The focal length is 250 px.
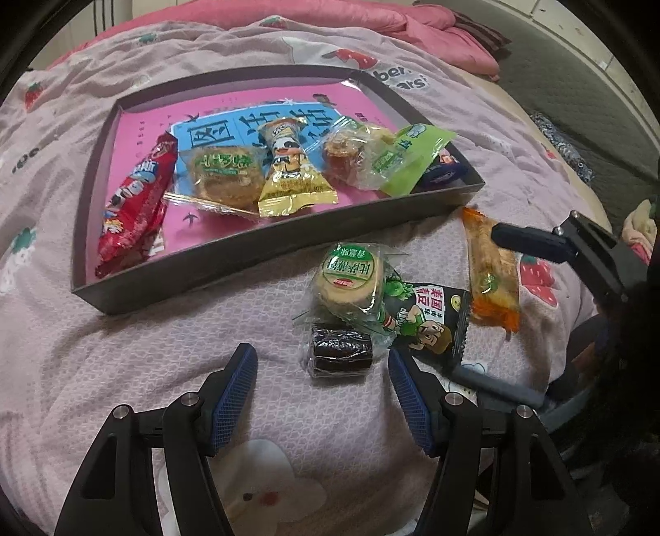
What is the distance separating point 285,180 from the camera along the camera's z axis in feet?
0.400

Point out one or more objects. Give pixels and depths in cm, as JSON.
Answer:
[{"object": "small dark wrapped cake", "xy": [339, 351], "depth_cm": 11.3}, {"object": "black bean packet", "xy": [429, 325], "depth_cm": 12.9}, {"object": "tray", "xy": [264, 247], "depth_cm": 12.4}, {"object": "round green-labelled biscuit pack", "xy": [350, 276], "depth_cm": 12.1}]

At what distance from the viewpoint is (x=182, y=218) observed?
13.6 centimetres

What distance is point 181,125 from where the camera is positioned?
171 millimetres

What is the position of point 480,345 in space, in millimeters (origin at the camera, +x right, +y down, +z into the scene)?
(104, 42, 144)

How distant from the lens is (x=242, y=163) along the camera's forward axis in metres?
0.129

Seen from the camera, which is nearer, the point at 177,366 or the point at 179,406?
the point at 179,406

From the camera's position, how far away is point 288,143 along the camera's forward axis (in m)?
0.131

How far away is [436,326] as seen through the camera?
0.129 meters

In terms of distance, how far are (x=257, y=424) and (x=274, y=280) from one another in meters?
0.075

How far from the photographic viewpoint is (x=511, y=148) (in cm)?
28.0

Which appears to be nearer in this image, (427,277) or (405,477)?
(405,477)

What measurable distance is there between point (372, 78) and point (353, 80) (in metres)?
0.025

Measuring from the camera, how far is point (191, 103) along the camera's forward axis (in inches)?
7.36

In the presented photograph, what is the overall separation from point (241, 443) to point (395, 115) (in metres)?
0.324

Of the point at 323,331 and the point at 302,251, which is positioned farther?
the point at 302,251

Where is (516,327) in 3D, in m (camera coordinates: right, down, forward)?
(0.140, 0.033, 0.145)

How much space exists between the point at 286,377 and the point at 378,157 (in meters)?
0.144
